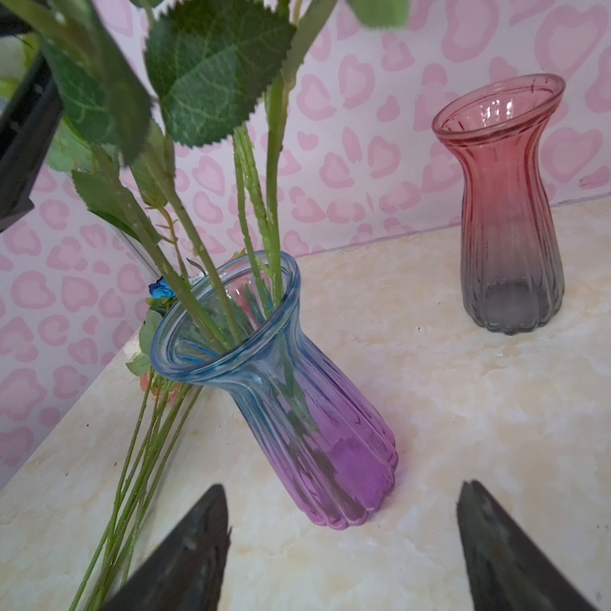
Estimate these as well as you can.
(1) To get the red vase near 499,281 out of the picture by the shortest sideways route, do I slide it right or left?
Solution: Right
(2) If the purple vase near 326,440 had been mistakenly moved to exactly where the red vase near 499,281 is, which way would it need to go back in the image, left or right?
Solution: Left
